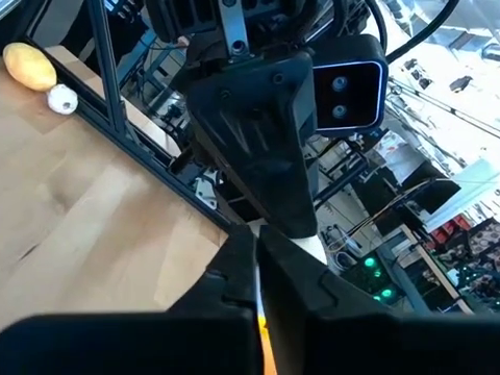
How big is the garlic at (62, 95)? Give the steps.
Physical span ≈ 4.5 cm
Endpoints: (62, 84), (62, 114)
Span in the image = 114 - 84 = 30 px
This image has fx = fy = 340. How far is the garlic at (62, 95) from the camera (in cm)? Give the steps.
Depth = focal length × physical span / span in the image = 340 × 4.5 / 30 = 51.0 cm
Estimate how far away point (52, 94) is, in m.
0.52
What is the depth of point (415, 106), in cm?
476.4
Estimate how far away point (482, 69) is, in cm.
429.0
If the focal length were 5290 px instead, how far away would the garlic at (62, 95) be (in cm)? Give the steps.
Depth = focal length × physical span / span in the image = 5290 × 4.5 / 30 = 793.5 cm
